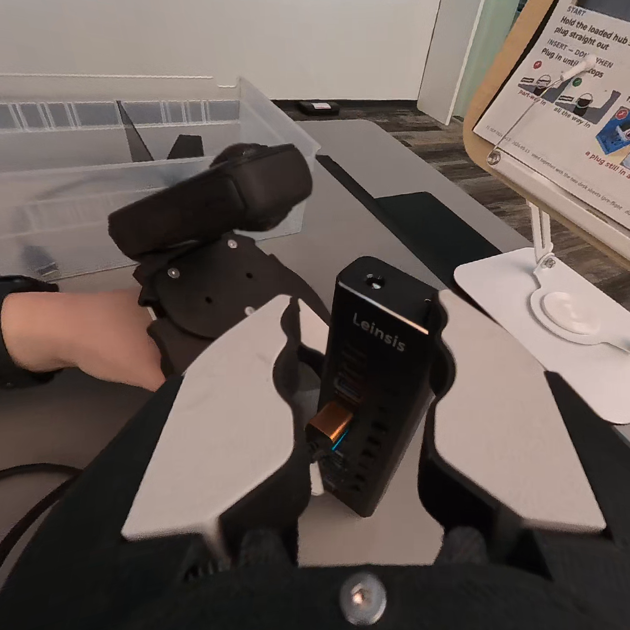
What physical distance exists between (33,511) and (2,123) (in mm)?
399

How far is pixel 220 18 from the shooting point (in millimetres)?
2469

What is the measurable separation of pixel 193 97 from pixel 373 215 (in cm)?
25.7

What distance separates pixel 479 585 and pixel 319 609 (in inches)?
0.81

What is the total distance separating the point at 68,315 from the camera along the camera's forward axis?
247 millimetres

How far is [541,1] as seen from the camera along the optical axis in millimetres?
308

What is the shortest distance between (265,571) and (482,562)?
0.101 feet

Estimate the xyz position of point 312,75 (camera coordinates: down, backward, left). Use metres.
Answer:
(-1.695, -2.873, -0.019)

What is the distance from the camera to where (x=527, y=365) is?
0.088 meters

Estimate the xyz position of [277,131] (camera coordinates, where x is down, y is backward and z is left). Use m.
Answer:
(-0.204, -0.458, 0.036)

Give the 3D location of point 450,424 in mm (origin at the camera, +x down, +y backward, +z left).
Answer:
(22, -76, -28)

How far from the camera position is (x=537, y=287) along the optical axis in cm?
42.2

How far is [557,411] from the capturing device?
0.075 meters

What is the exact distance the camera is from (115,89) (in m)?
0.473

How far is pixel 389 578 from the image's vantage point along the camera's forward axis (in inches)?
1.99

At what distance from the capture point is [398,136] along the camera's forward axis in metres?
2.800

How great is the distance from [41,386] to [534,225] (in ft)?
1.431
